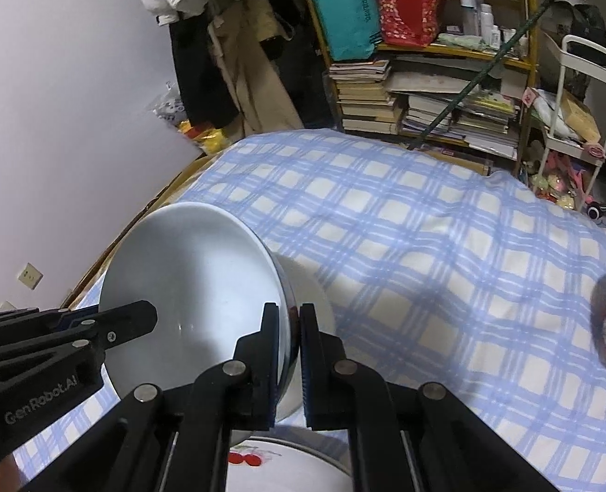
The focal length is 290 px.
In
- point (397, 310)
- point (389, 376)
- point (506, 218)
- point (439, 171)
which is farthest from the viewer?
point (439, 171)

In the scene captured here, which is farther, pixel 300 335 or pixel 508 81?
pixel 508 81

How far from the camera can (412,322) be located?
0.726 feet

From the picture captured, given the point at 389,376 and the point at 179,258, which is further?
the point at 389,376

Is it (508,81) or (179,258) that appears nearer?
(179,258)

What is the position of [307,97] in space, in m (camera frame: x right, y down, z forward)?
(0.024, -0.565, 0.990)

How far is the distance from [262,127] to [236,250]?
3.427 feet

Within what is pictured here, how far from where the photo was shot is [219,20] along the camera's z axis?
677mm

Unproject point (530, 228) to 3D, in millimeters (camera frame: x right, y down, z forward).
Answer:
(254, -17, 243)

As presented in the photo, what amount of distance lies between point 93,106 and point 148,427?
1163mm

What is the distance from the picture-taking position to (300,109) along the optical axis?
1.010 metres

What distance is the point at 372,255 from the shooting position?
27.8cm

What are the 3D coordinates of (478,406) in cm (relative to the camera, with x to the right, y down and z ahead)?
(13.6, 12.3, 16.3)

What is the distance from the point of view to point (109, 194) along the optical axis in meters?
0.954

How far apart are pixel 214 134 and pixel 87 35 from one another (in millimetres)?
689

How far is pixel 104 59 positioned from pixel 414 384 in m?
1.250

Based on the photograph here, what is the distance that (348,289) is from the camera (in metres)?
0.259

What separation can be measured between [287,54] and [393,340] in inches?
40.53

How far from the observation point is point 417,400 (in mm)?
66

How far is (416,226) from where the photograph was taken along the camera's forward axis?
0.285 metres

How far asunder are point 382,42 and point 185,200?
749mm

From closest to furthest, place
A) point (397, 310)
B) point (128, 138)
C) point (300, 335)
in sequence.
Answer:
point (300, 335) → point (397, 310) → point (128, 138)

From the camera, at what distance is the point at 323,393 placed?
0.073 metres
